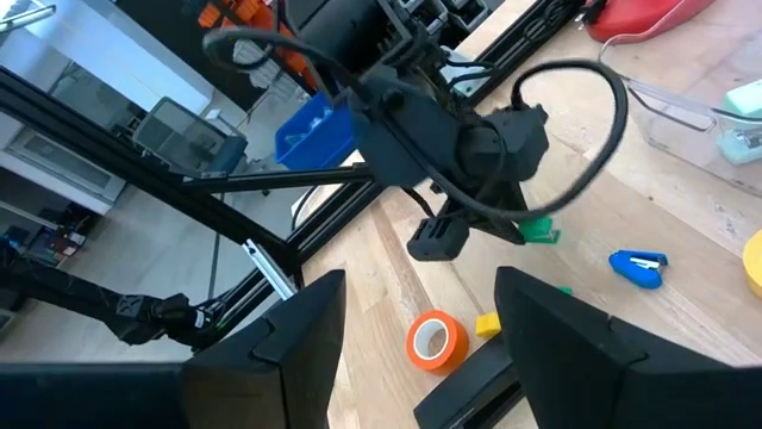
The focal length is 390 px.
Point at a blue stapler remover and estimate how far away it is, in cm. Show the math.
Pixel: (637, 268)
Endpoints: (638, 250), (638, 286)
Size in the image = 286 − 250 = 36 px
True size ≈ 3.0 cm
Depth = focal length × true size / size in the image = 390 × 3.0 / 36 = 32.5 cm
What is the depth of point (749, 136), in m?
0.316
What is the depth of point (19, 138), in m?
4.395
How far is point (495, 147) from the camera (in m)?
0.274
